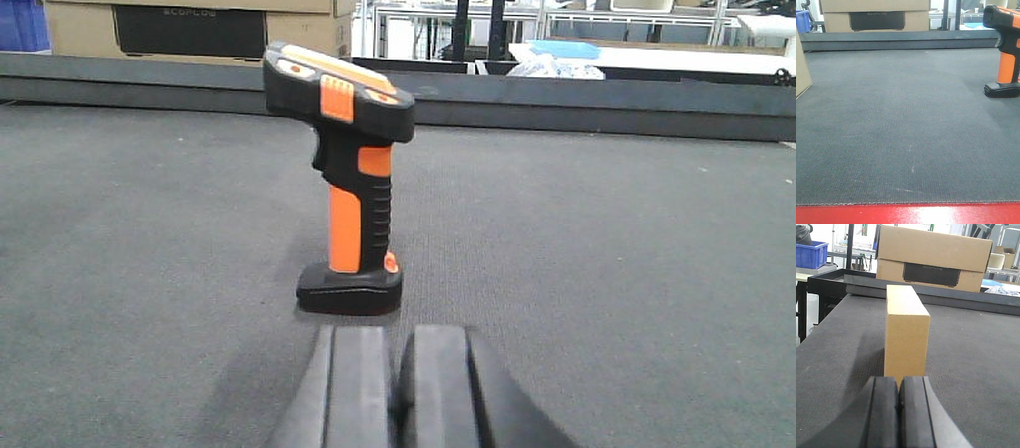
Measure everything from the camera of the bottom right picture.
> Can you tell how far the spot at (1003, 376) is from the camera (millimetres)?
495 millimetres.
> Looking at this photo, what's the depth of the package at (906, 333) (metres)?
It's about 0.291 metres away.
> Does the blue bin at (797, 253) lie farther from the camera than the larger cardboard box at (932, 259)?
yep
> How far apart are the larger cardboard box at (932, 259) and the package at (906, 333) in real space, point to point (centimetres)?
Straight line: 75.4 centimetres.
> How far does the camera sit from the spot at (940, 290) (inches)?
Maybe 38.9 inches.
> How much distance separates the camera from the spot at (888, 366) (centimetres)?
I'd estimate 30.9 centimetres.
